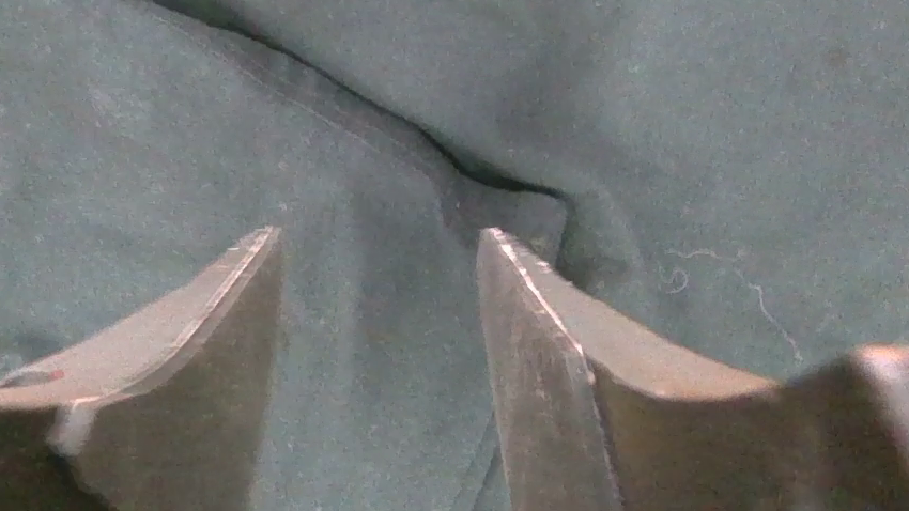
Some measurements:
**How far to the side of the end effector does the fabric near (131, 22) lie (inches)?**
3.0 in to the left to line up with the fabric near (131, 22).

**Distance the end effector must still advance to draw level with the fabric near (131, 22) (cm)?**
Close to 8.4 cm.

